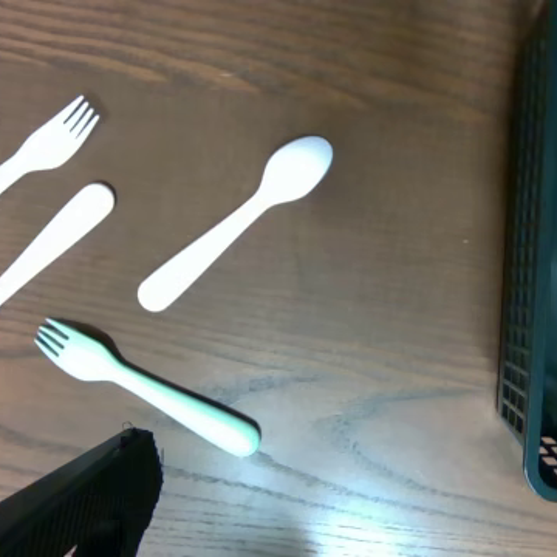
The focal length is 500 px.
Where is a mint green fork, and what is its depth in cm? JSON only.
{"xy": [81, 356], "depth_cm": 31.6}
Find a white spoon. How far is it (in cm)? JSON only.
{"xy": [297, 164], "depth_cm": 32.7}
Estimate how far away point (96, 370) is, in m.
0.32
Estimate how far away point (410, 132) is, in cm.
33.8
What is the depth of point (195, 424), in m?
0.32
